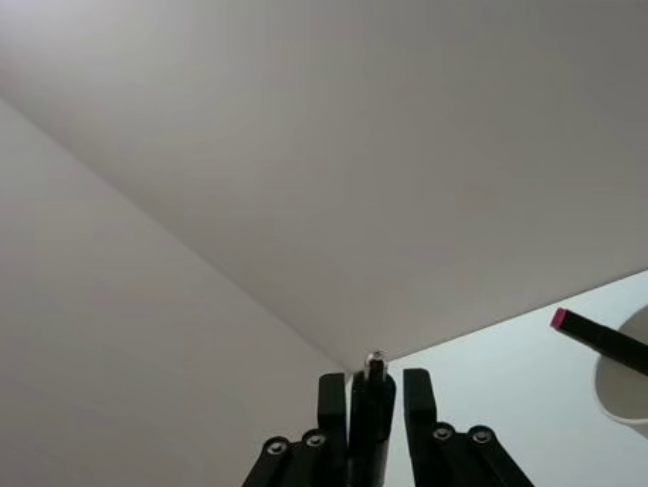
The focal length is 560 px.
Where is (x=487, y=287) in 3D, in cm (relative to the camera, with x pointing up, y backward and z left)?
(-5.5, -69.1, -20.5)

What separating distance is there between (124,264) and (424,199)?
0.515 m

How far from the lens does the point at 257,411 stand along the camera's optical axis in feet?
3.087

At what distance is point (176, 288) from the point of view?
93.9 centimetres

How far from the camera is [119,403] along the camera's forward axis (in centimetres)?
83.4

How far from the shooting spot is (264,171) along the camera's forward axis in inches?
29.73

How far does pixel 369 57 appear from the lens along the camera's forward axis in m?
0.532

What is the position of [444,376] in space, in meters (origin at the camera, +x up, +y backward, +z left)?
(-0.173, -0.723, -0.157)

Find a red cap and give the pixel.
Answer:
(559, 318)

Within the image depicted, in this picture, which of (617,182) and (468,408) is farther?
(468,408)

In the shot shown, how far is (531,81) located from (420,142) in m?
0.144

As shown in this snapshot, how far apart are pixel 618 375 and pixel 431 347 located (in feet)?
1.625

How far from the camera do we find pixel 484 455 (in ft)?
0.460

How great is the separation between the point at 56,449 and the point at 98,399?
3.13 inches

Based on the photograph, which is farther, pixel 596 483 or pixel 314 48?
pixel 314 48

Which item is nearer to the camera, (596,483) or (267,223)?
(596,483)

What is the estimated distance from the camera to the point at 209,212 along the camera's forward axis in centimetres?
92.7

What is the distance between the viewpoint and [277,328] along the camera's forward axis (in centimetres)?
100.7
